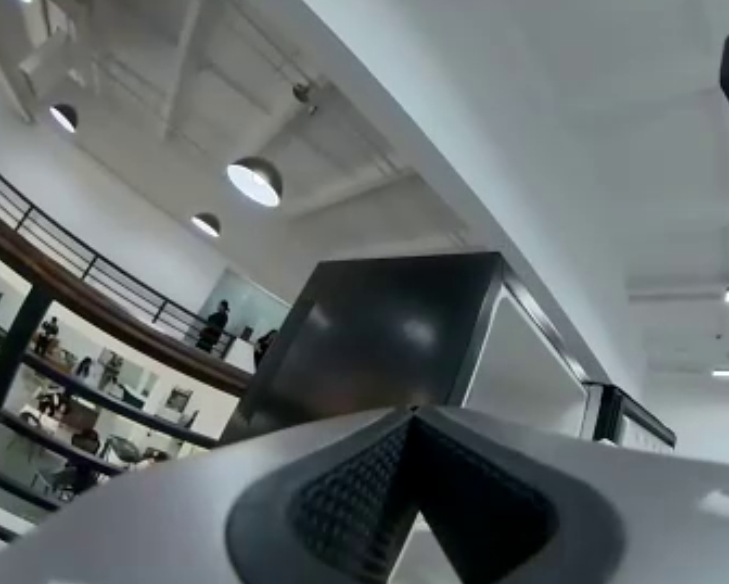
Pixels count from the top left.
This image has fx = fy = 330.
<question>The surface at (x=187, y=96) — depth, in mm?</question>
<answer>3679mm</answer>
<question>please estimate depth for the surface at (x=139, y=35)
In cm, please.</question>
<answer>283.7cm</answer>
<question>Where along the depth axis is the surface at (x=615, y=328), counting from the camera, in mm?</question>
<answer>3130mm</answer>
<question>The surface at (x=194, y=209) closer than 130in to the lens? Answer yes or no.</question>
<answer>no</answer>
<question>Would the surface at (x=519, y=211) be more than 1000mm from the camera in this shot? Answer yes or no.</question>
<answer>yes</answer>
